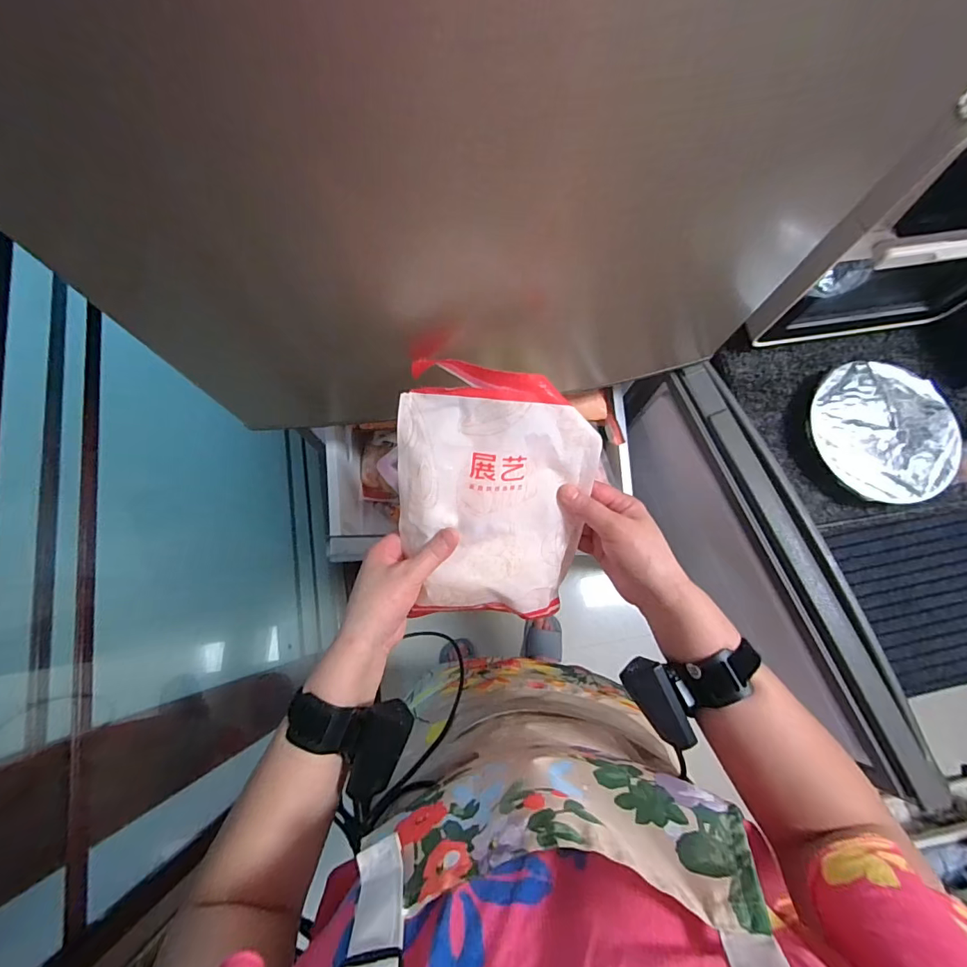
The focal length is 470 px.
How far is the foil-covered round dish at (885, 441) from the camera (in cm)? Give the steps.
Endpoints: (807, 432), (961, 432)
Physical size ≈ 21.3 cm
Size in pixels = 961 - 807 = 154 px
Depth = focal length * physical size / size in pixels = 470 * 21.3 / 154 = 65.0 cm
